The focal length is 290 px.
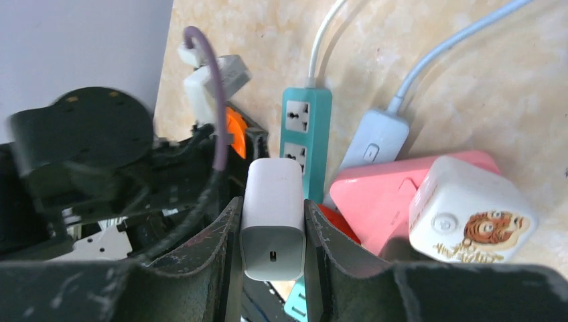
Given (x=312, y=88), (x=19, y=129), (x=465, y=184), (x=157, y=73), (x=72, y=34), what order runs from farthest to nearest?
(x=157, y=73) > (x=72, y=34) > (x=312, y=88) > (x=465, y=184) > (x=19, y=129)

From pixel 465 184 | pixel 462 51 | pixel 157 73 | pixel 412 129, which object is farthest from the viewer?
pixel 157 73

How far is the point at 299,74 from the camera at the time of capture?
356 mm

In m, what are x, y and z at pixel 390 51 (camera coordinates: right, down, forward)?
(0.103, -0.107, 0.279)

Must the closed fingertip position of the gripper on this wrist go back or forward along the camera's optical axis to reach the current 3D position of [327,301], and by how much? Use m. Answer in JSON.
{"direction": "back", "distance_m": 0.079}

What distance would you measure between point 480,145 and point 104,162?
0.28m

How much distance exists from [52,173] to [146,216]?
0.33m

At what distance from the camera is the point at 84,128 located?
0.16m

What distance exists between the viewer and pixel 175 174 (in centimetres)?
23.9

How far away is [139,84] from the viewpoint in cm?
63.7

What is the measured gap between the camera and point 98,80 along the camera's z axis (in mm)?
575

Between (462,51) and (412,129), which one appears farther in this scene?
(412,129)

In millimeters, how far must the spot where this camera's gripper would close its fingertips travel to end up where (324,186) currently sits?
216

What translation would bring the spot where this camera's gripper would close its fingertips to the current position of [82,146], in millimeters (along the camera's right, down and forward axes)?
(-107, -30, 9)

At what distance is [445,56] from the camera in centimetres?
24.9

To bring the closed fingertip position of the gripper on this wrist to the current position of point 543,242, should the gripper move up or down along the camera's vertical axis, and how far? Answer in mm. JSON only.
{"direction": "down", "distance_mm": 42}

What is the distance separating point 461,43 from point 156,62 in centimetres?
59.2

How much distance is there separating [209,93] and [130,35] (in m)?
0.44

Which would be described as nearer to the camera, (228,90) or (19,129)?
(19,129)

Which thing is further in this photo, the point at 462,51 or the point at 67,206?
the point at 462,51

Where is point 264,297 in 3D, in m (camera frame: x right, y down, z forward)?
(-0.033, 0.222, 0.476)

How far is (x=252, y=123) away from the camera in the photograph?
16.49 inches

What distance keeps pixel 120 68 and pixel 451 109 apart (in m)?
0.60

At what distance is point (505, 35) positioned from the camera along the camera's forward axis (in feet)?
0.72

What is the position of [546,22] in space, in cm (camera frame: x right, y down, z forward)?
(18.6, -10.0, 20.4)

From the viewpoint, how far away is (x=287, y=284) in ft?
1.43

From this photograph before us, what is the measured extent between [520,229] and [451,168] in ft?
0.16
